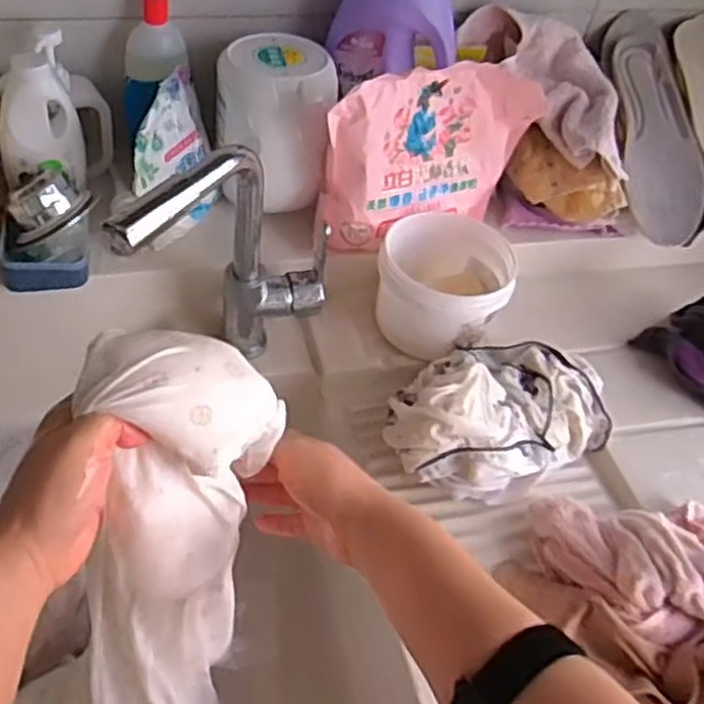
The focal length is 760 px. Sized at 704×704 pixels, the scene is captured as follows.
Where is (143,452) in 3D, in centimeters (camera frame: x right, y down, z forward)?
(-12.1, 5.5, 43.2)

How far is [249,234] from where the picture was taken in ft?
2.142

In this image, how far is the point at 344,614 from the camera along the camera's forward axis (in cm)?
74.6

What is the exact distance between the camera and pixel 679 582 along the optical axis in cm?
59.9

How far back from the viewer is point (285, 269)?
0.731 metres

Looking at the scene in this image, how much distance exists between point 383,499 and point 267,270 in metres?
0.307

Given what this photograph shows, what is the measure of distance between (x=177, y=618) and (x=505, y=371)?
1.129ft

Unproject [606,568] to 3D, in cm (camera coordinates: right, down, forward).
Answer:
(17.9, 15.2, 62.1)

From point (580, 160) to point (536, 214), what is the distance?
0.251 ft

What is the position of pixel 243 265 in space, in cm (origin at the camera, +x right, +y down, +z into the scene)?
(-10.2, -8.2, 68.0)

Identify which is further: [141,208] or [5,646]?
[141,208]

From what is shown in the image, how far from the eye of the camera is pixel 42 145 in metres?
0.705

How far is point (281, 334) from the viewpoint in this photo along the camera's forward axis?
77.4cm

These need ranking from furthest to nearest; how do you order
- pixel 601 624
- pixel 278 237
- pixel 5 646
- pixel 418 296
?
1. pixel 278 237
2. pixel 418 296
3. pixel 601 624
4. pixel 5 646

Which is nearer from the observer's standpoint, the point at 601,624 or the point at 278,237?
the point at 601,624

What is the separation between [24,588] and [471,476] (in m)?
0.371

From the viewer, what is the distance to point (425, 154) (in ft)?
2.463

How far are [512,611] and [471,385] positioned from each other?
9.61 inches

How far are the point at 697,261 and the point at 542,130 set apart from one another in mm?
228

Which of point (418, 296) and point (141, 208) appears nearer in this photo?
point (141, 208)

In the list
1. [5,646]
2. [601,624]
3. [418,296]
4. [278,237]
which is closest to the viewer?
[5,646]

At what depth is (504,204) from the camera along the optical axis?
882mm

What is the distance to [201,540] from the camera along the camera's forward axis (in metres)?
0.487
